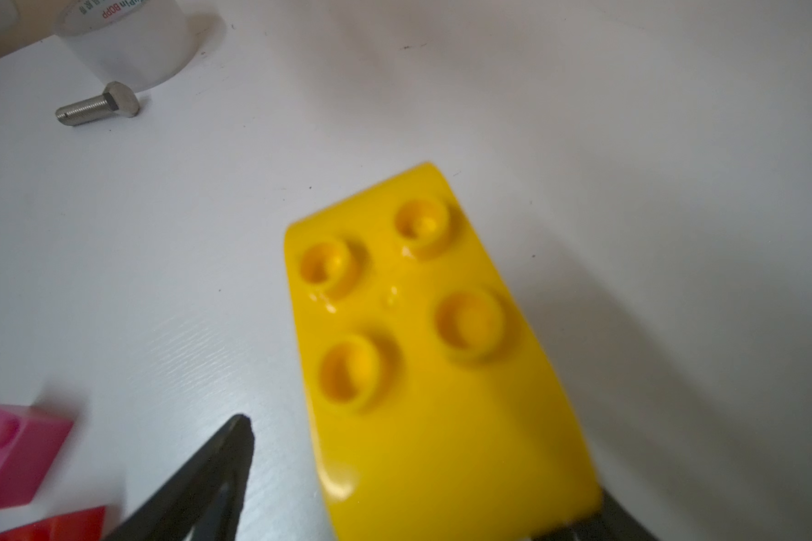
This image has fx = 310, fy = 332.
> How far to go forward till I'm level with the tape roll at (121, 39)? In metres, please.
0.228 metres
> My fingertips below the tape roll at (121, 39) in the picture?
Yes
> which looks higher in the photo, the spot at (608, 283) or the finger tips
The spot at (608, 283)
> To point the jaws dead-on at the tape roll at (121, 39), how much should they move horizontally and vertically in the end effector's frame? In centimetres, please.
Left: 20.6 centimetres, then up: 12.7 centimetres
